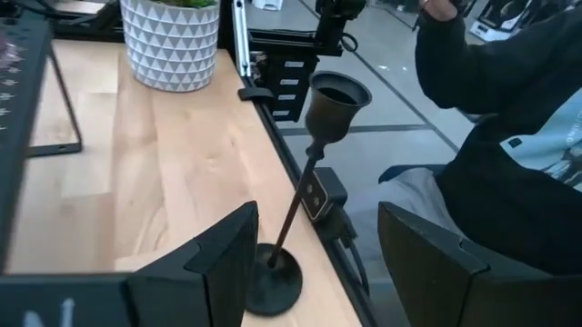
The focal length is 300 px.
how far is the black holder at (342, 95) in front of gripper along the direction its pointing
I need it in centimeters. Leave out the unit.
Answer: 5.7
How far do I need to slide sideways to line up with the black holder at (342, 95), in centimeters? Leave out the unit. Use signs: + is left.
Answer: -1.5
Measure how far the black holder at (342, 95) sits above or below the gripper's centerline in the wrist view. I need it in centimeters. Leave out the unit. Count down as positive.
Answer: -3.8
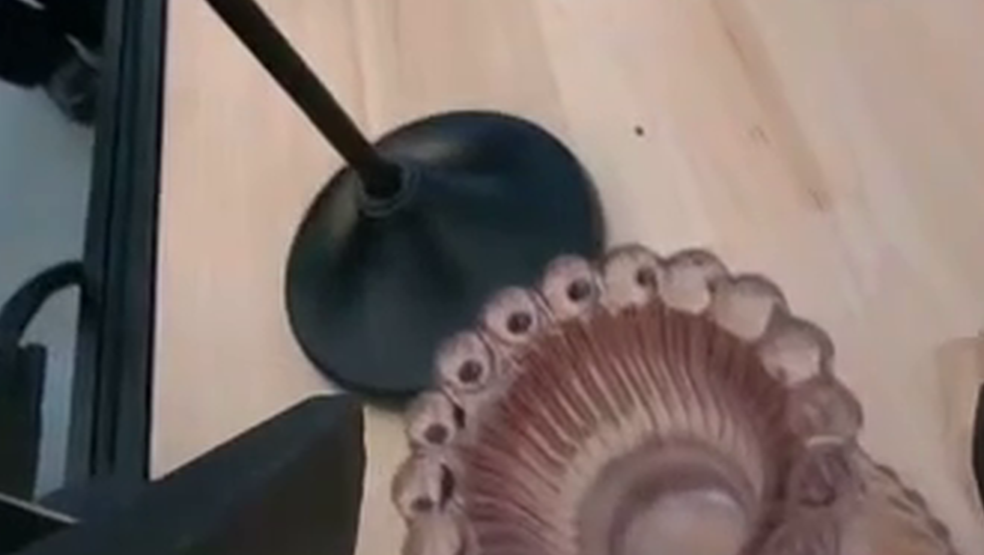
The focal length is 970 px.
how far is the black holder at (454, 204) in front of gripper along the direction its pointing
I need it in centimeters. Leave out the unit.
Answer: 8.4
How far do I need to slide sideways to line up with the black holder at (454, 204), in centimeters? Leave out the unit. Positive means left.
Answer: +3.7
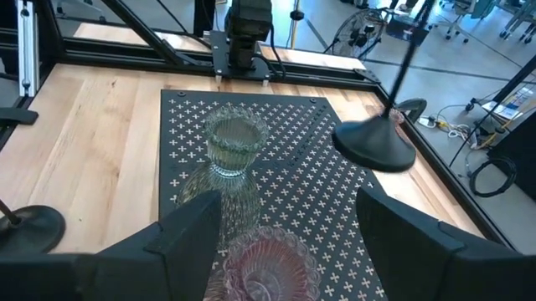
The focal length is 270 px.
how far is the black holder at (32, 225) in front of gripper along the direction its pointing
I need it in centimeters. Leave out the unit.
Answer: 15.0
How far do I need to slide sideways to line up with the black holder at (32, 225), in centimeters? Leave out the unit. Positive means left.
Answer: +26.5
